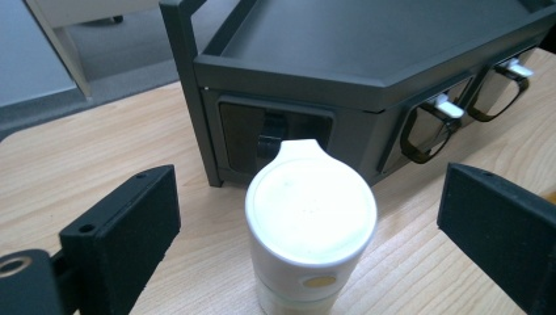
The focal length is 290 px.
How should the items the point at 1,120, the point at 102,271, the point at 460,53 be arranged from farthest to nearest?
the point at 1,120 > the point at 460,53 > the point at 102,271

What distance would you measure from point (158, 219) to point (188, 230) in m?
0.245

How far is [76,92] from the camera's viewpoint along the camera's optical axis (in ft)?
4.801

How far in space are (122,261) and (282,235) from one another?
0.089 meters

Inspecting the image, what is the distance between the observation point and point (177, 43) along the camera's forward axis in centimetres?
21.6

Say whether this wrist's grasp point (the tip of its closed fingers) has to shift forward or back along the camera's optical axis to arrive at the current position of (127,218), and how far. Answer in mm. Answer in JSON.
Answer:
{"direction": "back", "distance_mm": 45}

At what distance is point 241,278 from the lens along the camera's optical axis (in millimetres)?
279

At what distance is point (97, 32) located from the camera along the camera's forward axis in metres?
1.982

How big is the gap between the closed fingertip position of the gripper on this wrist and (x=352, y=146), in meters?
0.155

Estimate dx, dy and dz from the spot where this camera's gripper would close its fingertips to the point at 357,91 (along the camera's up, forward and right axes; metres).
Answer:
(0.058, 0.102, 0.050)

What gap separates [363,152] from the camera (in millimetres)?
258

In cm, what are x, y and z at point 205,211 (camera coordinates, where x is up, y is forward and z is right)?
(-6.2, 32.8, -8.4)

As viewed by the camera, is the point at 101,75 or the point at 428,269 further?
the point at 101,75

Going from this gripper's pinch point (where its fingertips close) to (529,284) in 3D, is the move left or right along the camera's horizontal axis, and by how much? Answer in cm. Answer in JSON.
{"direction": "right", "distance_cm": 5.2}

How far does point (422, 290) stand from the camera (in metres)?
0.279

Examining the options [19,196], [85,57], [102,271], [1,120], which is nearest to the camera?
[102,271]

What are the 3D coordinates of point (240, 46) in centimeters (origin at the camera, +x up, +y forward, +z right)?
(11.3, 28.8, -3.8)

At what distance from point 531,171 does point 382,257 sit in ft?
0.905

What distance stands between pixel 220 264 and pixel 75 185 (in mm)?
211

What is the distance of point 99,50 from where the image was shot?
1803 millimetres

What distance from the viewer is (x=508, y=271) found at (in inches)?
2.94

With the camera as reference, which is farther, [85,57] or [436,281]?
[85,57]

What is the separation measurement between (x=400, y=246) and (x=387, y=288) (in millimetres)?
51

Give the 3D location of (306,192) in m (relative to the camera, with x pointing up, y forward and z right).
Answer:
(-0.019, 0.162, 0.016)

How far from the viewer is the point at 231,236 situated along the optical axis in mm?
309

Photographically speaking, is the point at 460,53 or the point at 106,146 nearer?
the point at 460,53

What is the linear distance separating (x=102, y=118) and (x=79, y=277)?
43.9 centimetres
